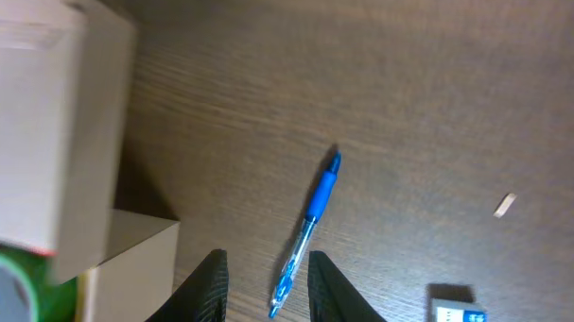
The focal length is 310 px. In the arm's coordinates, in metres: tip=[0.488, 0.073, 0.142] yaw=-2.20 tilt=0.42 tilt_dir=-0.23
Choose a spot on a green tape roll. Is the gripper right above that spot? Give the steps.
Green tape roll: at (47, 306)
Spot straight below the gripper: (302, 187)
Offset right in the picture ~ -0.199 m
Offset up in the picture ~ -0.098 m
Picture right, in the arm's axes = (cos(yaw), sin(yaw)) = (cos(-2.20), sin(-2.20)) = (-0.589, -0.808)
Picture up, in the arm's axes = (-sin(yaw), cos(yaw)) = (0.808, -0.589)
Move = offset right * picture right + offset up * picture up = -0.199 * (-0.589, -0.808) + (-0.098) * (0.808, -0.589) = (0.038, 0.219) m
New position = tip + move = (0.488, 0.073) + (0.038, 0.219) = (0.526, 0.292) m
Distance to move = sqrt(0.038**2 + 0.219**2) = 0.222 m
Lined up (within 0.02 m)? 0.222 >= 0.02, so no
